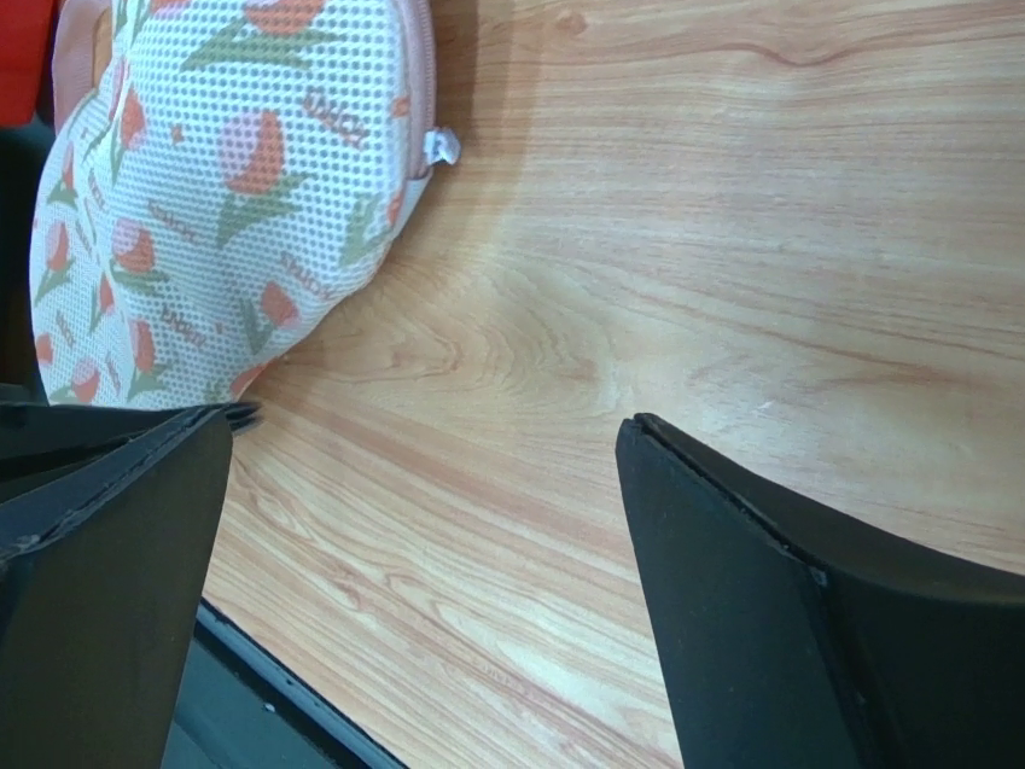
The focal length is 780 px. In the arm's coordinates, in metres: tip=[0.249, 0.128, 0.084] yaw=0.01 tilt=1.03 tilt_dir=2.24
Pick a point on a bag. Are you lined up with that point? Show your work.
Bag: at (222, 173)
Going straight down, the gripper lands at: (628, 368)
Offset right in the image ≈ -0.110 m
Offset up in the image ≈ 0.053 m
Image right, in the arm's axes = (cos(yaw), sin(yaw)) = (cos(0.01), sin(0.01)) = (1.000, 0.010)
Image up, in the arm's axes = (-sin(yaw), cos(yaw)) = (-0.010, 1.000)
Move = offset right * image right + offset up * image up = -0.110 * (1.000, 0.010) + 0.053 * (-0.010, 1.000) = (-0.111, 0.052) m
Target = tip + move = (0.249, 0.128) + (-0.111, 0.052) = (0.138, 0.180) m
Distance to move = sqrt((-0.111)^2 + 0.052^2) = 0.123 m
Lined up (within 0.02 m)? 0.123 >= 0.02, so no
